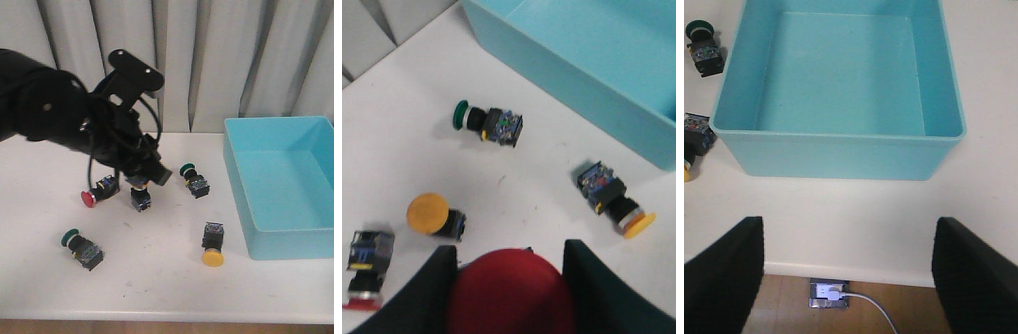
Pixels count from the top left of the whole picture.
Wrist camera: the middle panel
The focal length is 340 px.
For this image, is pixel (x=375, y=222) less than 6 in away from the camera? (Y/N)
N

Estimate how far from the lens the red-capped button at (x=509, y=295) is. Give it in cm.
8.7 cm

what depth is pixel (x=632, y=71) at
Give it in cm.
40.3 cm

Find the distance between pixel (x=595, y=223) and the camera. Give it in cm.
36.0 cm

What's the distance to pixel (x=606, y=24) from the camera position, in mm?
430 mm

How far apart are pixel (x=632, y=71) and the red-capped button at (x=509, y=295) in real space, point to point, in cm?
37.9 cm

